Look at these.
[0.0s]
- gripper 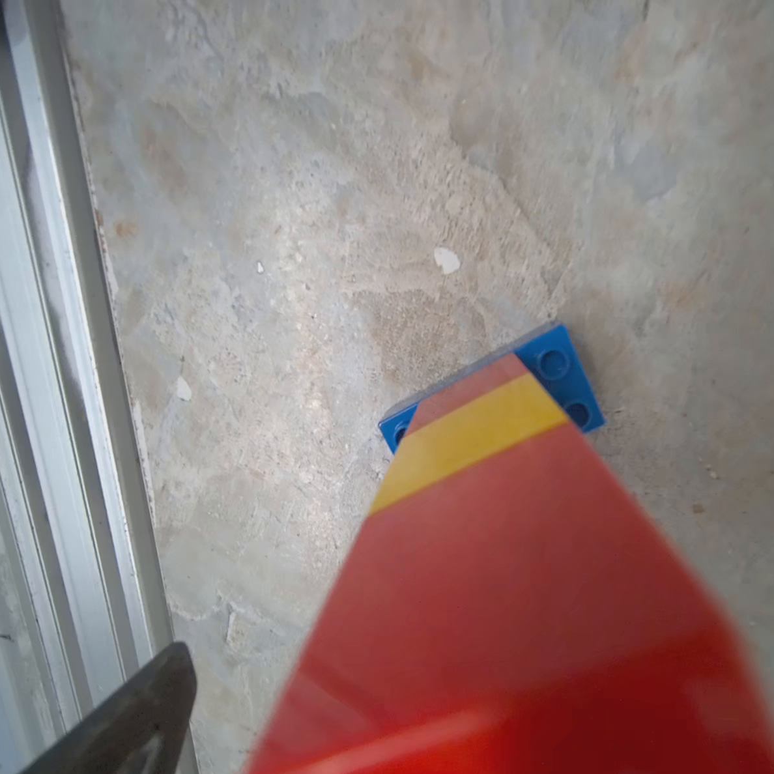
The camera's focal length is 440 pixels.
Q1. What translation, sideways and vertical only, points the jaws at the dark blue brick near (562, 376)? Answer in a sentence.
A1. To line the gripper up with the dark blue brick near (562, 376), it should move 4.6 centimetres right and 3.8 centimetres up.

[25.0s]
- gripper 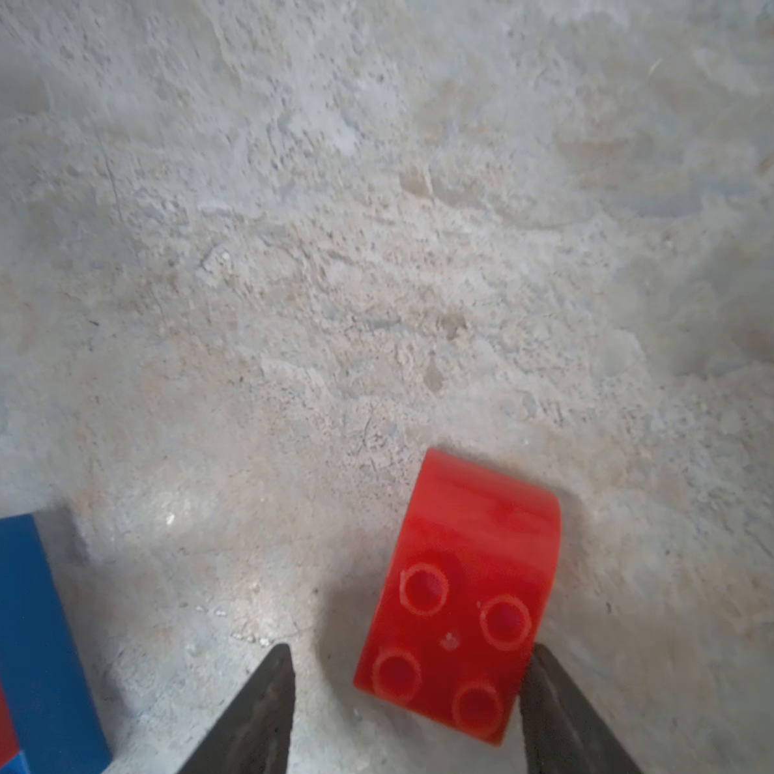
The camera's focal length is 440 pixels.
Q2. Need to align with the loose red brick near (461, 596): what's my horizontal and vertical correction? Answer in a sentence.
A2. Lining the jaws up with the loose red brick near (461, 596) requires a translation of 1.0 centimetres right and 1.9 centimetres up.

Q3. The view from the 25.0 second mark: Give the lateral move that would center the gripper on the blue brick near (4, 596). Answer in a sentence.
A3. In the left-right direction, the blue brick near (4, 596) is displaced from the claw by 9.4 centimetres left.

